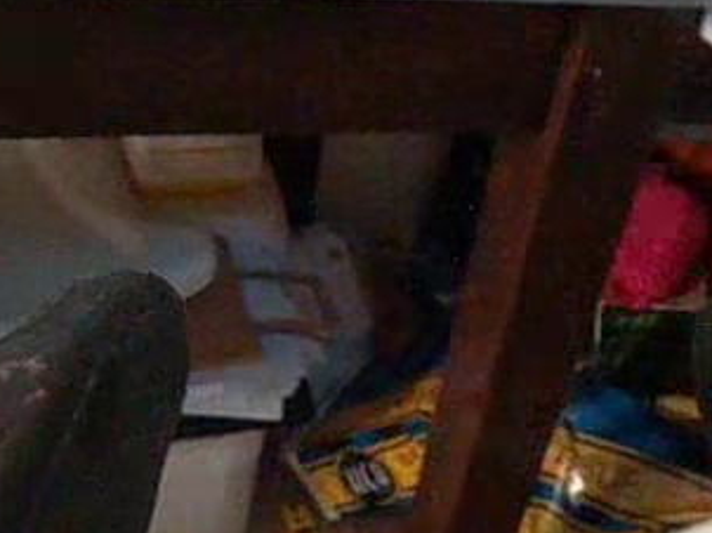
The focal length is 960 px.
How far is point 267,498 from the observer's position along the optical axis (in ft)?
3.337

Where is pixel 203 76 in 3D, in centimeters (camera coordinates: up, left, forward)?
(8.3, 6.6, 42.1)

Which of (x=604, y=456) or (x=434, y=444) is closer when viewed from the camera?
(x=434, y=444)

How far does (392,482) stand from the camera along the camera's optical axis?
35.82 inches

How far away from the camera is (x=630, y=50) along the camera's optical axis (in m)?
0.465

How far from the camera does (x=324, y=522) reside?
1.002m

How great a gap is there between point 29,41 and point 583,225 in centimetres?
29.9

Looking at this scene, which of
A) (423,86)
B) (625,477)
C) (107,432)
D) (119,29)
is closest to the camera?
(107,432)

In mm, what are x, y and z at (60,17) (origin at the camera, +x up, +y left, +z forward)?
(100, 118, 386)

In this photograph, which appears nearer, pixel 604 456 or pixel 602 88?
pixel 602 88

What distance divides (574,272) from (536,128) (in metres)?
0.096

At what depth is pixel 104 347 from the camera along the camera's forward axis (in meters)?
0.080

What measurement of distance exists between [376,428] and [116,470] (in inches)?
33.14

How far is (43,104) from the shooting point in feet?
1.342

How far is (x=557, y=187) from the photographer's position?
0.506 metres

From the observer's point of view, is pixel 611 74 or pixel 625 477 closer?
pixel 611 74

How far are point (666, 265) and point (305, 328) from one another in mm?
363

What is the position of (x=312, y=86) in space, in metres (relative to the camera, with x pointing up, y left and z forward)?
(0.083, 0.020, 0.439)

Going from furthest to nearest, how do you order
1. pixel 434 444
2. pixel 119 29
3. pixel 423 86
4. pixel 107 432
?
pixel 434 444
pixel 423 86
pixel 119 29
pixel 107 432

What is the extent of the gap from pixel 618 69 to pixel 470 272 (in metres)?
0.174

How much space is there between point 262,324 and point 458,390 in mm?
284

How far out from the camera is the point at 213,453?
83.1 cm

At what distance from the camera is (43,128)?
41.6 cm
